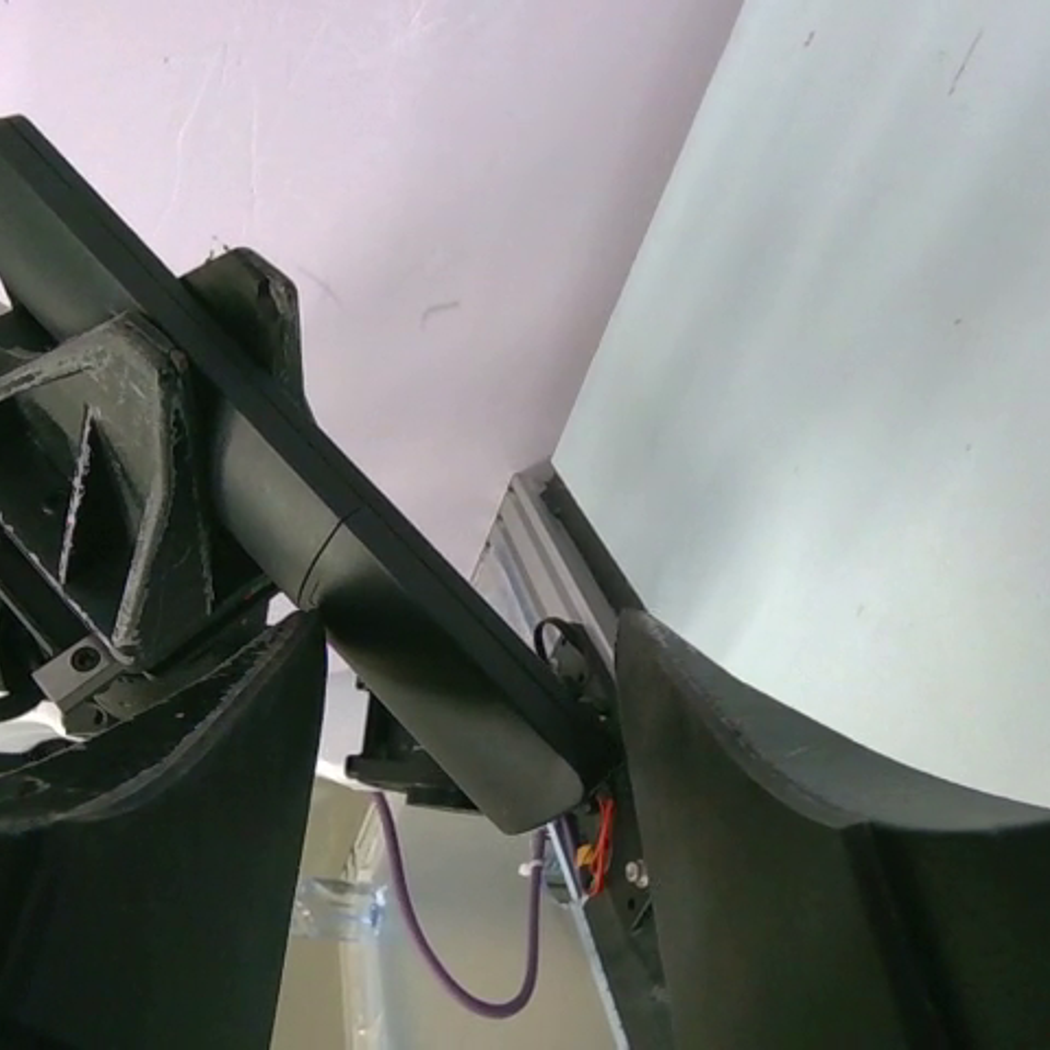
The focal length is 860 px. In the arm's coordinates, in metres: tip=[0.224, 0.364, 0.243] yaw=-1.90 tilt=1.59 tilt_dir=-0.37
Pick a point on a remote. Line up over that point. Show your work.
Remote: at (272, 482)
Spot straight below the gripper: (470, 627)
Offset right in the picture ≈ 0.010 m (measured parallel to the ground, though from here the point appears left of the landing spot)
Offset up in the picture ≈ 0.011 m
Picture right, in the arm's axes = (cos(yaw), sin(yaw)) = (cos(-1.90), sin(-1.90)) = (-0.323, -0.946)
Picture up, in the arm's axes = (-sin(yaw), cos(yaw)) = (0.946, -0.323)
Move = offset right × picture right + offset up × picture up = 0.010 × (-0.323, -0.946) + 0.011 × (0.946, -0.323) = (0.007, -0.013) m
Goal = tip + move = (0.224, 0.364) + (0.007, -0.013) = (0.231, 0.351) m
Length of the move = √(0.007² + (-0.013)²) = 0.015 m
Already lined up (within 0.02 m)? 0.015 < 0.02, so yes
